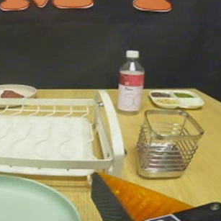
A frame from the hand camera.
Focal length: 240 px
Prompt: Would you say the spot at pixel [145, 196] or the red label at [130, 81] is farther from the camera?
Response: The red label at [130, 81]

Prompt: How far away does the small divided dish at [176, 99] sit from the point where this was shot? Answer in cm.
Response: 68.9 cm

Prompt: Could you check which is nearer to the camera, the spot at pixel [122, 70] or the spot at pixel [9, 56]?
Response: The spot at pixel [122, 70]

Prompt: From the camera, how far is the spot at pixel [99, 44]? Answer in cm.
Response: 80.3 cm

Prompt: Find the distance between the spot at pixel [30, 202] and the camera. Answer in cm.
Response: 25.3 cm

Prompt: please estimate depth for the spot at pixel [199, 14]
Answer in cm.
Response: 80.1 cm

